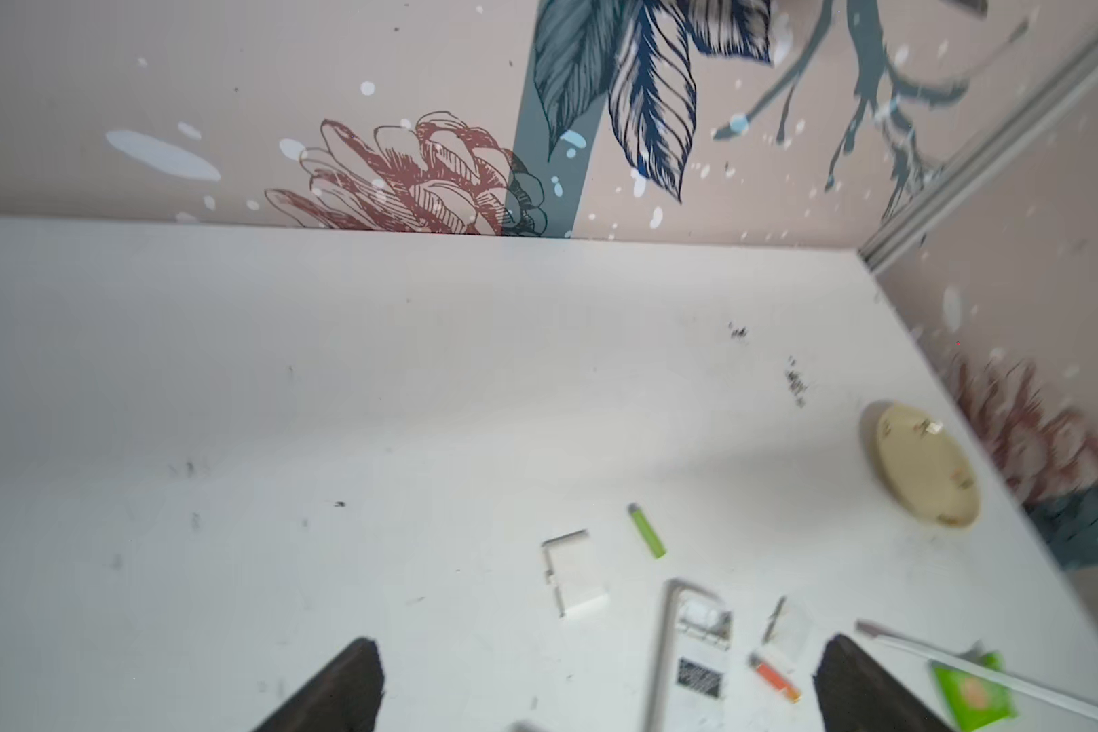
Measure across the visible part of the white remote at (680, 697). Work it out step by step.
Actual size ≈ 5.2 cm
Edges: (657, 695), (723, 703)
Size in the image = sqrt((723 - 657)^2 + (703 - 695)^2) = 66 px
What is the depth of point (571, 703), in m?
0.328
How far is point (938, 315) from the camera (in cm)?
72.9
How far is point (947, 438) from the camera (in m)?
0.594
